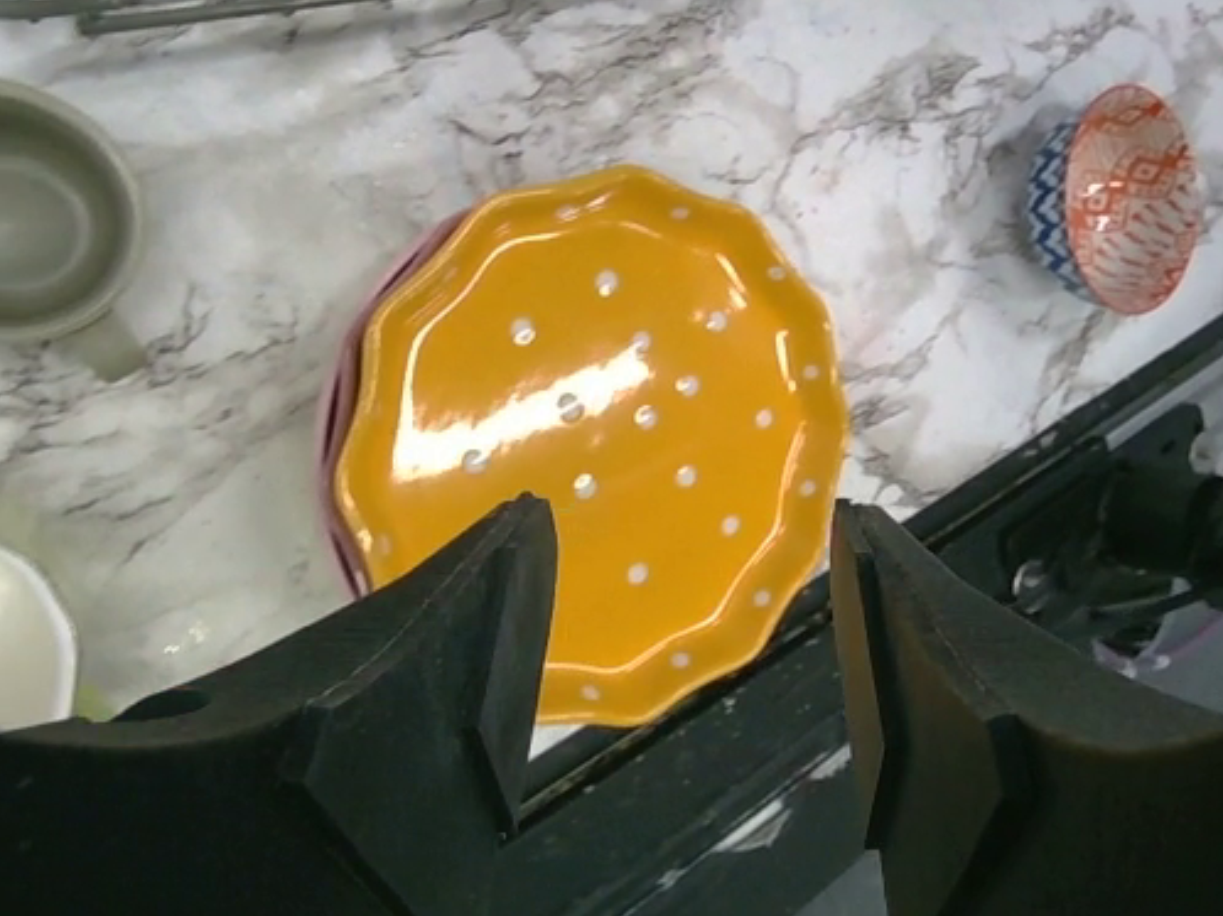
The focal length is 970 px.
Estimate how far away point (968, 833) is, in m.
0.07
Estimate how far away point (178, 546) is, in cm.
31.6
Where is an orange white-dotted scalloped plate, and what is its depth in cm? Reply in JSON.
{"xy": [615, 352], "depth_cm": 34.7}
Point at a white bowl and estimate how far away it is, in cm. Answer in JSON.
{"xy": [8, 642], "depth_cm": 29.1}
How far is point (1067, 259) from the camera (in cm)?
48.1
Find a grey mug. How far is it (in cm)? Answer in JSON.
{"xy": [42, 200], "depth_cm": 28.3}
